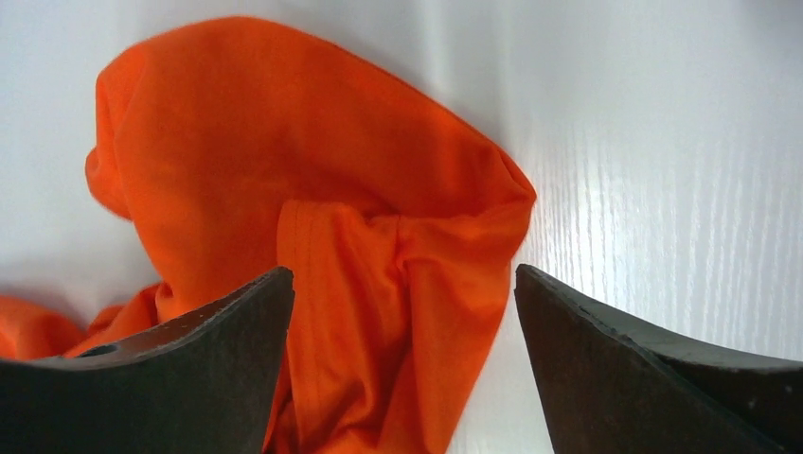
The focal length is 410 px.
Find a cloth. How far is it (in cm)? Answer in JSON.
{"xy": [275, 160], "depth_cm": 19.9}
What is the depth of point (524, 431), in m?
0.227
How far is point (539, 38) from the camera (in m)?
0.189
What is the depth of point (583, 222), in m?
0.201
